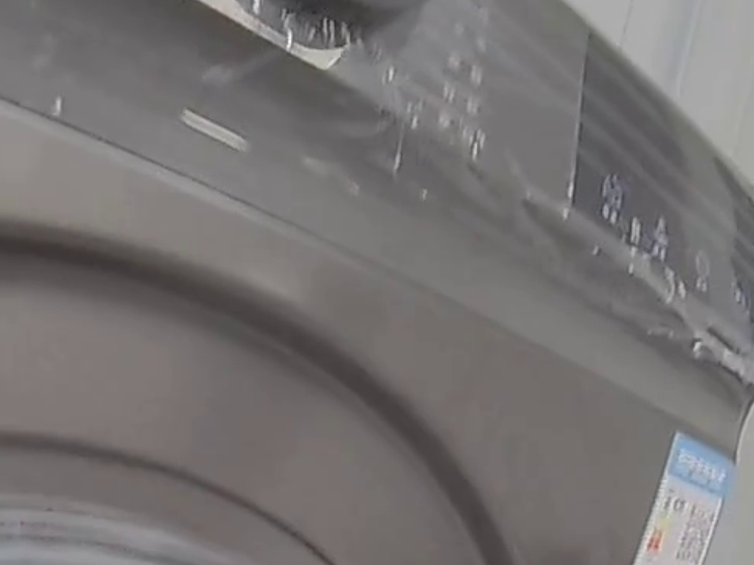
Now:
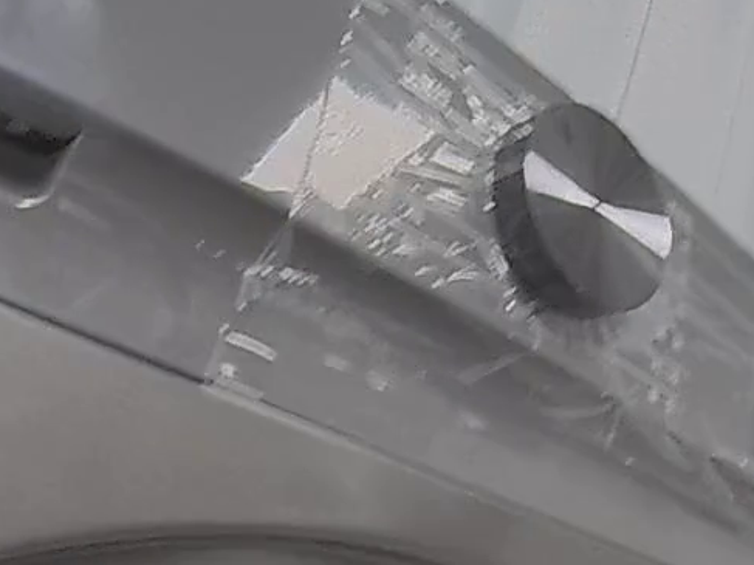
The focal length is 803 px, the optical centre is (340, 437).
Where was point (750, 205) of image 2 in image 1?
[658, 59]
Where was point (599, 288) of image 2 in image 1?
out of view
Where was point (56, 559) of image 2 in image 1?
out of view
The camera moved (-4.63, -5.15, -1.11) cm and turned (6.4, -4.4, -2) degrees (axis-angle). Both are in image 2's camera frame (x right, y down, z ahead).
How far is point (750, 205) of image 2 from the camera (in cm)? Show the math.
In image 1: (658, 59)
Lens distortion: too large to triangulate
Depth ~ 115.6 cm
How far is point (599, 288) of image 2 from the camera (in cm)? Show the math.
In image 1: out of view, so can't triangulate
Depth ~ 20.5 cm
